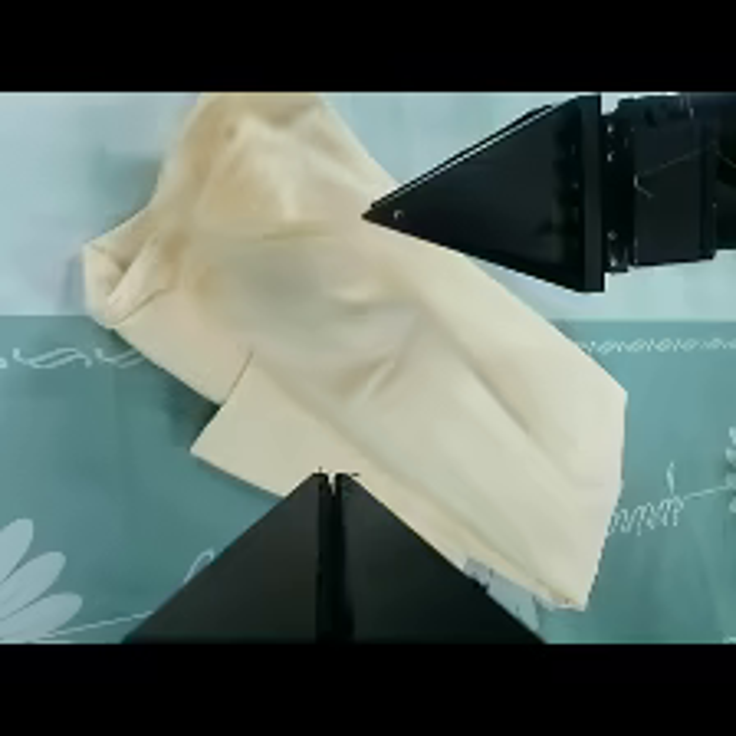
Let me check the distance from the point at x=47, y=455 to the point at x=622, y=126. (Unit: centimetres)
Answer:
~25.3 cm
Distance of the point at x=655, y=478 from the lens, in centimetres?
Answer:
~56.1 cm
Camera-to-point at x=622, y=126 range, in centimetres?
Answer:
~25.5 cm
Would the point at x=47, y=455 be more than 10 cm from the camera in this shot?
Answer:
Yep
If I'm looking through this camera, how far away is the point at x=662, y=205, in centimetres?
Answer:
~25.7 cm
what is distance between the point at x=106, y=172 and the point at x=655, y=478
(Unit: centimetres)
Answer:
~42.0 cm
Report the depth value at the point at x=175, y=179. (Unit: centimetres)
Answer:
~36.8 cm
